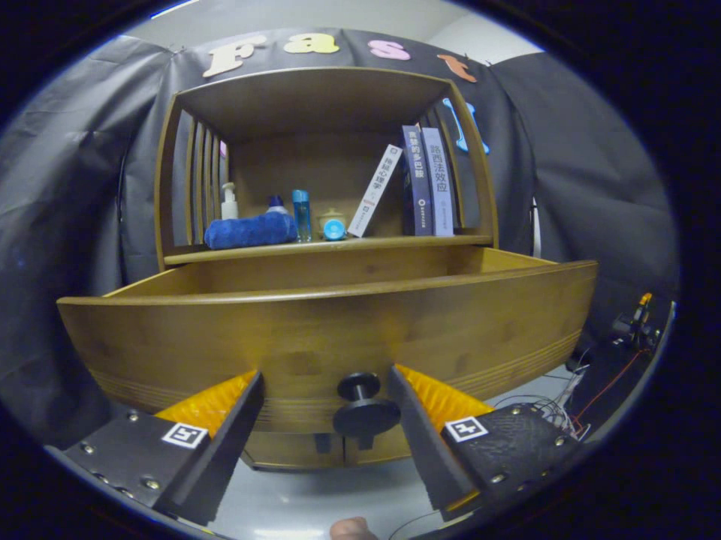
Where along the depth axis is the drawer near (x=319, y=337), counting from the camera? I need it in cm. Use a full sentence.
From the viewpoint of this photo, the drawer near (x=319, y=337) is 13.4 cm away.
So how far away from us is the surface at (x=315, y=118) in this picture? I need it in cm. Use a full sentence.
The camera is separated from the surface at (x=315, y=118) by 51.3 cm.
What's the distance between the surface at (x=475, y=290) and the small round container near (x=333, y=225)? I need it in cm. Use a full sentence.
A straight line from the surface at (x=475, y=290) to the small round container near (x=333, y=225) would be 26.1 cm long.
depth of the wooden cabinet near (x=477, y=172)
I need it in cm. Answer in a sentence.
The camera's distance to the wooden cabinet near (x=477, y=172) comes out to 37.0 cm.
How far away from the viewer does the rolled blue cloth near (x=250, y=230) sit? I need it in cm. Use a full sentence.
Relative to the camera, the rolled blue cloth near (x=250, y=230) sits at a depth of 40.1 cm.
Quick one: depth of the white pump bottle near (x=228, y=202)? I need it in cm. Use a full sentence.
In this image, the depth of the white pump bottle near (x=228, y=202) is roughly 52.6 cm.
Are the camera and the surface at (x=220, y=429) separated by more than 4 cm?
Yep.
What is the direct line distance between the white pump bottle near (x=228, y=202) and the drawer near (x=319, y=337)? I need it in cm. Use a full sentence.
The Euclidean distance from the white pump bottle near (x=228, y=202) to the drawer near (x=319, y=337) measures 54.7 cm.
